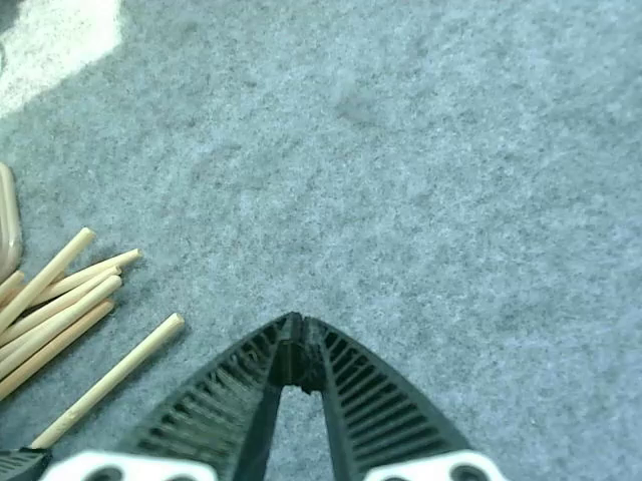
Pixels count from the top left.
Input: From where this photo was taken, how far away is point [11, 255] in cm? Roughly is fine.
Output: 21 cm.
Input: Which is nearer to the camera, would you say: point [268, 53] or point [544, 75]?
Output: Point [544, 75] is closest.
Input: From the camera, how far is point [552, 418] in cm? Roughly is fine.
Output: Approximately 14 cm.
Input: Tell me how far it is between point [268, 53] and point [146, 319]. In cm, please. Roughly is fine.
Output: I'd say 13 cm.
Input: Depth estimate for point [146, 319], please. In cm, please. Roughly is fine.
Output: Roughly 18 cm from the viewpoint.
